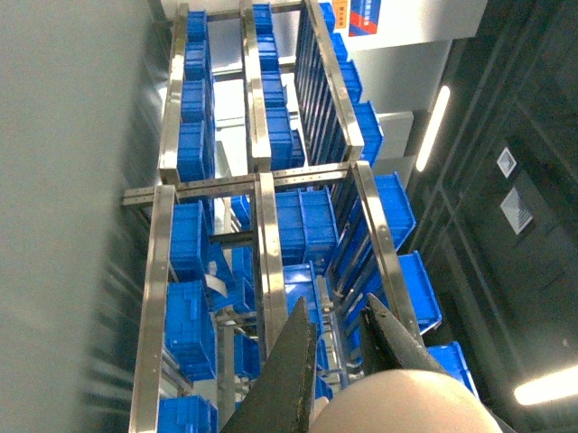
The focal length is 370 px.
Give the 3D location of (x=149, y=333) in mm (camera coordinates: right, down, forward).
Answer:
(-639, 466, 1542)

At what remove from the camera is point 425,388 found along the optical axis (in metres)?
0.067

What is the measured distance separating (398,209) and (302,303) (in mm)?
1855

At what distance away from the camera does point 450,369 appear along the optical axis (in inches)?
57.26

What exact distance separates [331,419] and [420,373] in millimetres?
20

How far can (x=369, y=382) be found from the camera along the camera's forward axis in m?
0.090

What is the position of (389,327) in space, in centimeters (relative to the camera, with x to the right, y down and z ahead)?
(2.0, 2.3, 8.1)

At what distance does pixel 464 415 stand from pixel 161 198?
6.690 feet

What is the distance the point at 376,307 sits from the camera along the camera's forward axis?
11.7cm

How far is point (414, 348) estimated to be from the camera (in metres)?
0.078

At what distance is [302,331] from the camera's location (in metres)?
0.080

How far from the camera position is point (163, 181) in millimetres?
2074

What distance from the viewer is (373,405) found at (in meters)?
0.081

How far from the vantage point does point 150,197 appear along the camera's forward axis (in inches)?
80.06

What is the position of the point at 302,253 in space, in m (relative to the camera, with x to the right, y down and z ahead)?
(0.018, 0.145, 1.875)

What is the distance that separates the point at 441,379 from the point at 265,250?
1701mm
